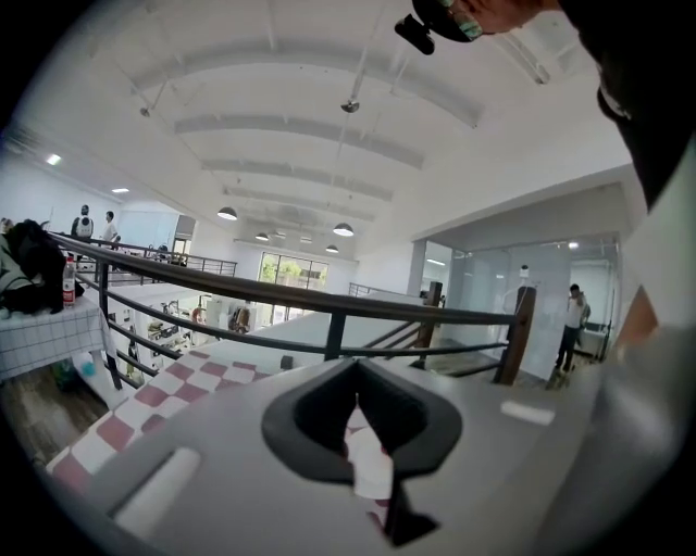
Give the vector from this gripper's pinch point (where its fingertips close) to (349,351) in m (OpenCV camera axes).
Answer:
(-0.013, 0.260, 0.555)

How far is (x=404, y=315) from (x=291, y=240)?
5615mm

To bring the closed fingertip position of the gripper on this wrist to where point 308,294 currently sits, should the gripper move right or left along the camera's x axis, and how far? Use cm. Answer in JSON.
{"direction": "left", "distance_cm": 16.7}

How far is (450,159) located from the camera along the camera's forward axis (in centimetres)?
208.7

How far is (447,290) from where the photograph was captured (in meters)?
4.020

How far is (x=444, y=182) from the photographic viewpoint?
7.492ft

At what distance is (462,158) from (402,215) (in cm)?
192.3

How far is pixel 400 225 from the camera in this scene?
12.304 ft

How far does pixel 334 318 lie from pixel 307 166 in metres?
4.236

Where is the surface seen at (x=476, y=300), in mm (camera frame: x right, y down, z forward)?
(3129, 551, 3476)

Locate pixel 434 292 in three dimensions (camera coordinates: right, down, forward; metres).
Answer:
(1.293, 0.225, 2.372)

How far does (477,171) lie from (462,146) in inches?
24.97

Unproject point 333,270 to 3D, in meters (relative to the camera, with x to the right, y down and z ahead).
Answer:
(-0.606, -0.252, 5.685)

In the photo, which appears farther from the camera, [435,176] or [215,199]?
[215,199]

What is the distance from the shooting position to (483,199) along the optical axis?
1.569 m

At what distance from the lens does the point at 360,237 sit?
606.4 cm

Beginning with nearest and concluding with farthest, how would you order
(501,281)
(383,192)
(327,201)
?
(501,281), (383,192), (327,201)

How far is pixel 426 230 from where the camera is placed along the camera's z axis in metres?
2.791

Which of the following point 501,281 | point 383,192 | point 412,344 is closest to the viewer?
point 412,344

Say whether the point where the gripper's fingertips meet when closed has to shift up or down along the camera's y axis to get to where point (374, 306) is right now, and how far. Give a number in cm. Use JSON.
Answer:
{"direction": "down", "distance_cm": 6.4}

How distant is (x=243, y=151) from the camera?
2900 mm

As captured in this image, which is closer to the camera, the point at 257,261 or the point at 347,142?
the point at 347,142

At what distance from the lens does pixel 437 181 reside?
245.5 cm

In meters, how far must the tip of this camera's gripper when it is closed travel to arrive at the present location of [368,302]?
0.554

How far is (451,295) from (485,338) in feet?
4.525

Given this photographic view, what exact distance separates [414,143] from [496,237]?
2308 mm

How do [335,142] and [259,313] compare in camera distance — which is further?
[259,313]
